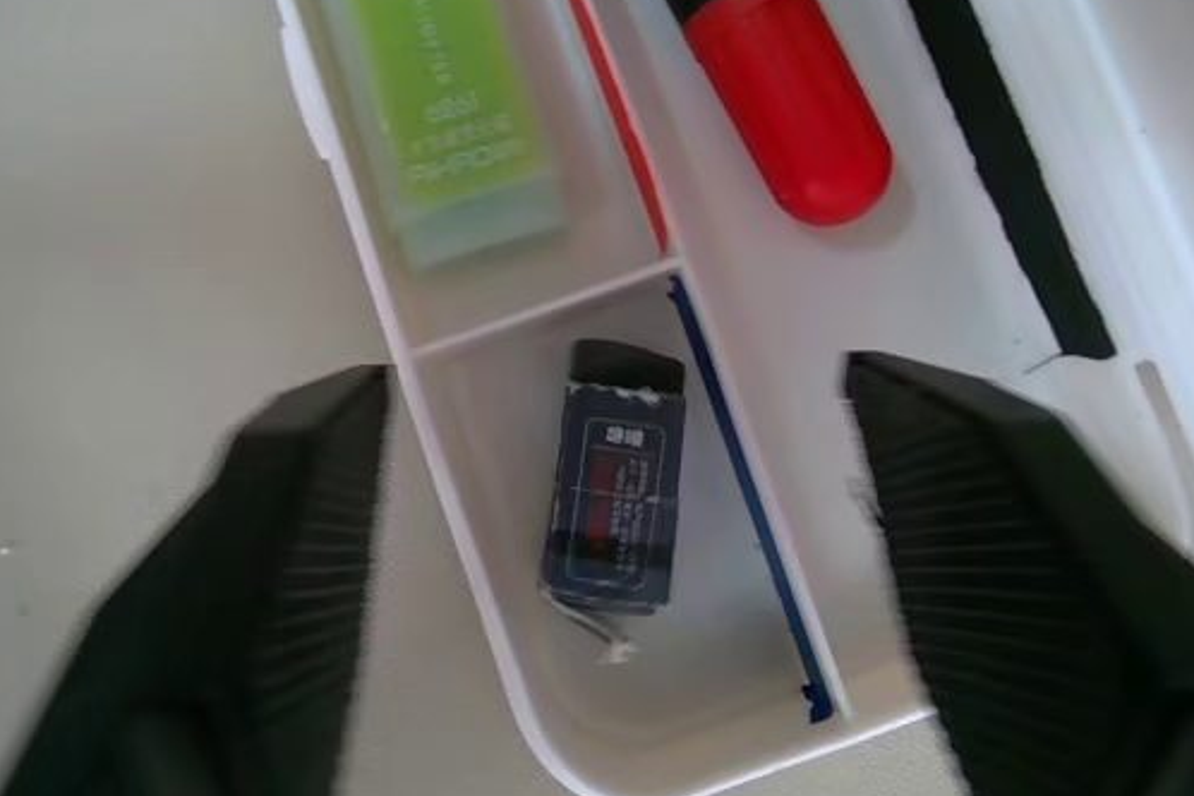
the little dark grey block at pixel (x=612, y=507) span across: 16 mm
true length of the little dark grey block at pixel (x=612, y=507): 36 mm
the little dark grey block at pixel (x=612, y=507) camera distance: 127 mm
